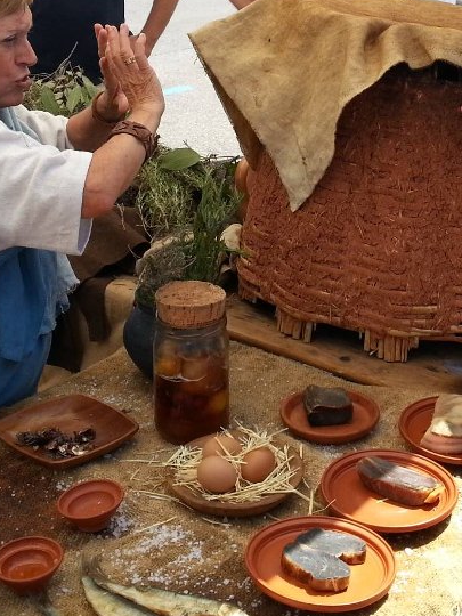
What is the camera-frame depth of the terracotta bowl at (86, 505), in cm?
163.1
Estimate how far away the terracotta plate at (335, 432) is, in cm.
189.2
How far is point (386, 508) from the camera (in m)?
1.66
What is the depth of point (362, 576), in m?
1.48
